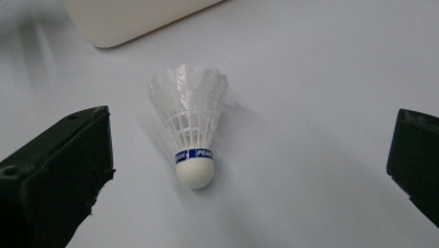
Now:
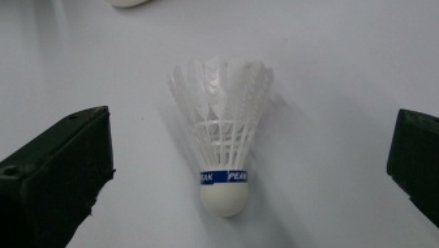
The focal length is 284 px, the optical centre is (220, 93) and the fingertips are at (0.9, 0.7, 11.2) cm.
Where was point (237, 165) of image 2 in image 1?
[204, 145]
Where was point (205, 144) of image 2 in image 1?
[178, 131]
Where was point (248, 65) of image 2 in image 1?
[207, 71]
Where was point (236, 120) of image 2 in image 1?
[201, 111]
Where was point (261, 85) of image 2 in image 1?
[218, 86]
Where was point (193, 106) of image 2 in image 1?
[167, 103]
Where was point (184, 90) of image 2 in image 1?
[160, 93]
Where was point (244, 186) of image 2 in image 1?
[210, 161]
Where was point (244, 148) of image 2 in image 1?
[209, 133]
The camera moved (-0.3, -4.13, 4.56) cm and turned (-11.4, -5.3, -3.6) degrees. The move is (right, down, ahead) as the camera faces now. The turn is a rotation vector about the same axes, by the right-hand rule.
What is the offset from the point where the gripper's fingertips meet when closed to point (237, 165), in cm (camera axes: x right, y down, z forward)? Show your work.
In image 1: (204, 145)
Lens distortion: small
Corrected for the turn = (204, 145) rotated by (11.4, 5.3, 3.6) degrees = (229, 88)
Disparity in y = 88 - 165 = -77 px
Pixels from centre = 88 - 93 = -5 px
Depth = (focal length * move down - pixels from centre * move ahead) / disparity = (284 * (-4.13) - (-5) * 4.56) / (-77) = (-1172.92 - (-22.8)) / (-77) = -1150.12 / (-77) = 14.9 cm
Right of the camera = (x - centre x) * depth / focal length = (237 - 220) * 14.9 / 284 = 0.9 cm
Down from the camera = (y - centre y) * depth / focal length = (165 - 93) * 14.9 / 284 = 3.8 cm
Offset = (right, down, depth) - fingertips = (0.9, 3.8, 14.9) - (0.9, 0.7, 11.2) = (0.0, 3.1, 3.7) cm
Between the fingers? no
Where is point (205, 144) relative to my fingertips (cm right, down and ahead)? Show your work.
In image 1: (178, 131)
Lens distortion: small
Corrected for the turn = (178, 131) rotated by (11.4, 5.3, 3.6) degrees = (204, 72)
Disparity in y = 72 - 144 = -72 px
Pixels from centre = 72 - 93 = -21 px
Depth = (focal length * move down - pixels from centre * move ahead) / disparity = (284 * (-4.13) - (-21) * 4.56) / (-72) = (-1172.92 - (-95.76)) / (-72) = -1077.16 / (-72) = 15.0 cm
Right of the camera = (x - centre x) * depth / focal length = (205 - 220) * 15.0 / 284 = -0.8 cm
Down from the camera = (y - centre y) * depth / focal length = (144 - 93) * 15.0 / 284 = 2.7 cm
Offset = (right, down, depth) - fingertips = (-0.8, 2.7, 15.0) - (0.9, 0.7, 11.2) = (-1.7, 2.0, 3.8) cm
Between the fingers? no
